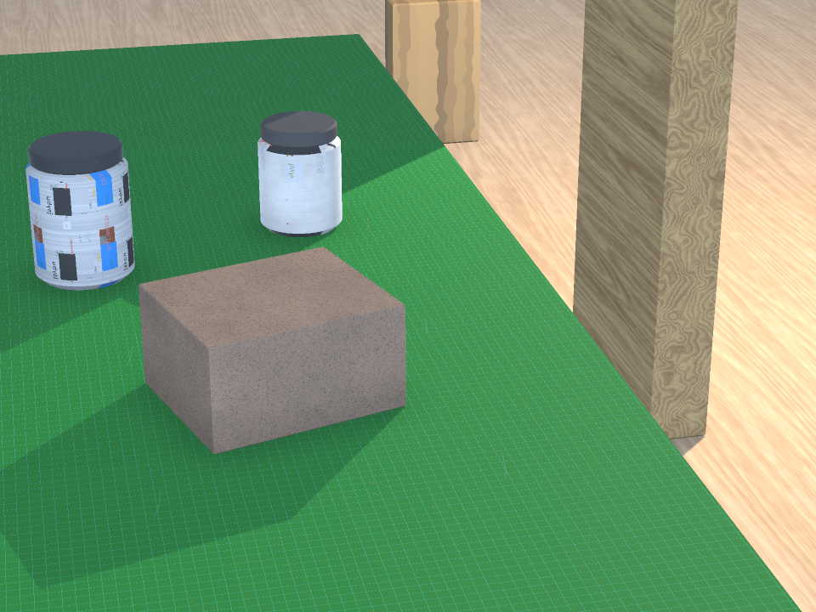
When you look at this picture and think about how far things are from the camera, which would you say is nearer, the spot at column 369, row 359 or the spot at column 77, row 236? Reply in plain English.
Looks like the spot at column 369, row 359.
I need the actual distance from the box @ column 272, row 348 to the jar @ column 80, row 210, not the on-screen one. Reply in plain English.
~34 centimetres
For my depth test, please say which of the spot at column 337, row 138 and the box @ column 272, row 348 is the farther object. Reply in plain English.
The spot at column 337, row 138, I'd say.
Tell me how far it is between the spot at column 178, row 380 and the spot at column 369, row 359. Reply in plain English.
Roughly 14 centimetres in a straight line.
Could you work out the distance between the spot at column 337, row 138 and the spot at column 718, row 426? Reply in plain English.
About 130 centimetres.
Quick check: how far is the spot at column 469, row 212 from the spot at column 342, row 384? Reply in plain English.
47 centimetres or so.
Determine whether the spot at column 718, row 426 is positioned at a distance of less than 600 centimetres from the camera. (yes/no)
yes
